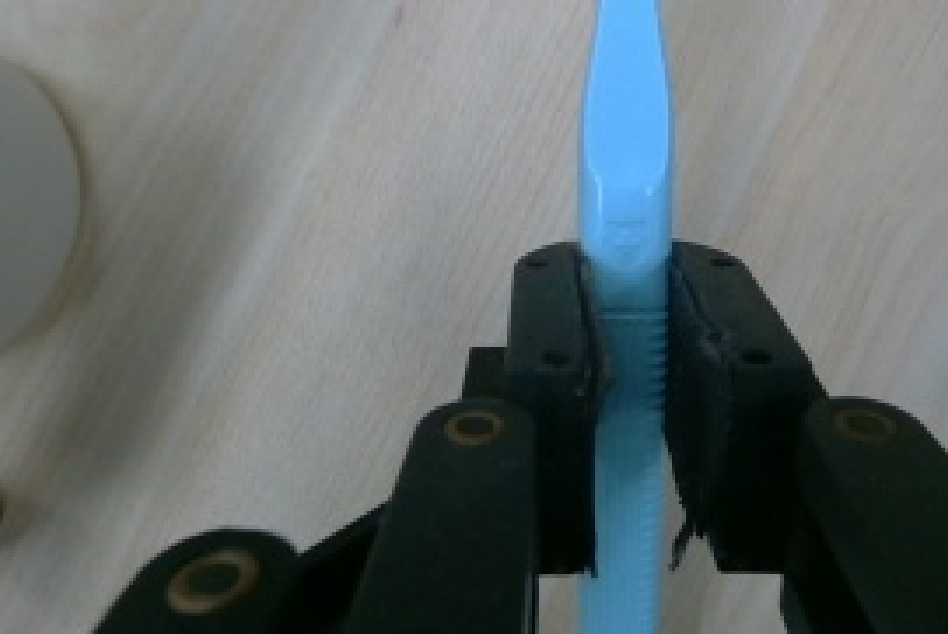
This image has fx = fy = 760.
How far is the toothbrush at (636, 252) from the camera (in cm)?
9.5
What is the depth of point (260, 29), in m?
0.160
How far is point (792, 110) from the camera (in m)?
0.155
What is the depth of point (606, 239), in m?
0.094
